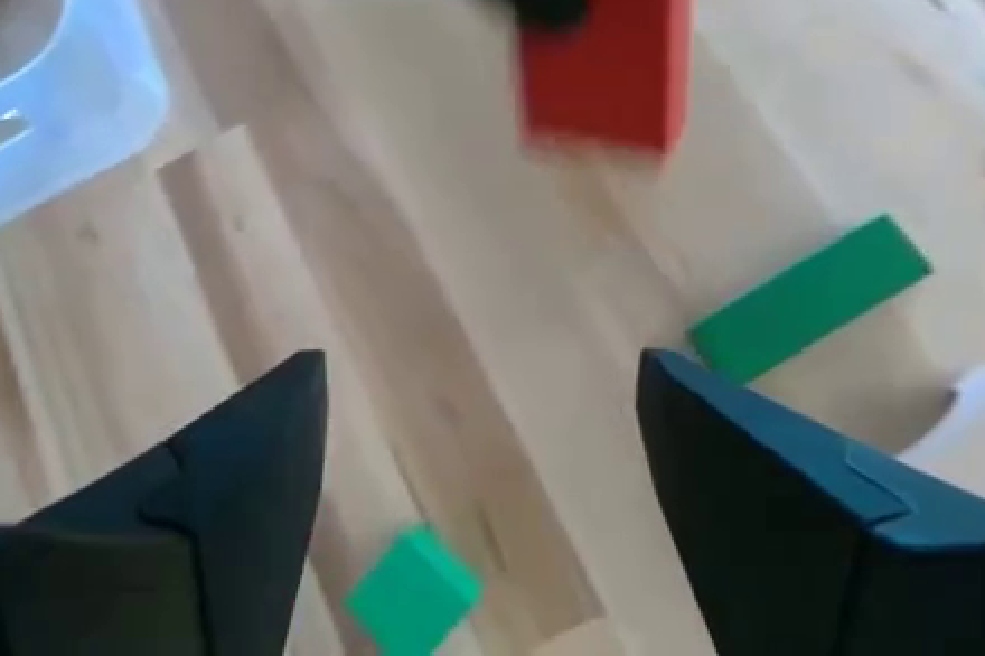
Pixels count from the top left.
Operator: To narrow the gap between the green block at (862,272) and the red block at (603,70) by nudging only the red block at (603,70), which side of the red block at (603,70) do you touch, right or left, in the camera's view?
Robot: left
Operator: If a second camera were placed far out along the first camera's view direction, facing back at it, which object would it see as more distant, the red block at (603,70) or the green block at (862,272)?
Robot: the red block
Operator: To push the green block at (862,272) toward the gripper, which side of it should your hand go on, left or right, as seen from the camera?
Robot: right
Operator: Would the red block at (603,70) have a bigger row number than the green block at (862,272) in an image array where row 0 is the top?
Robot: no
